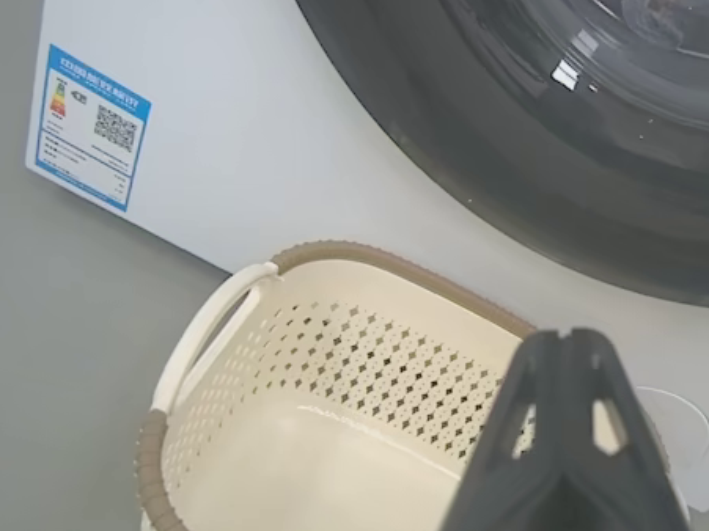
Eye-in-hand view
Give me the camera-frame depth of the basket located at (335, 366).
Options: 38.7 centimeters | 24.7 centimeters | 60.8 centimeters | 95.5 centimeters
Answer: 60.8 centimeters
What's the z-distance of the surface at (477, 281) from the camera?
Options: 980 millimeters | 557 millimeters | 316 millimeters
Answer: 557 millimeters
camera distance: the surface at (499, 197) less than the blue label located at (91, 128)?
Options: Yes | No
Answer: Yes
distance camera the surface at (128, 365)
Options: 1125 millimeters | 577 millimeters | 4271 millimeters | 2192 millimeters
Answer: 577 millimeters
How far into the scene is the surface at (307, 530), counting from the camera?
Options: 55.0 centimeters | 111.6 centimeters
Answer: 55.0 centimeters
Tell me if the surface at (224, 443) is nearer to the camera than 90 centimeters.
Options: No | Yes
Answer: Yes
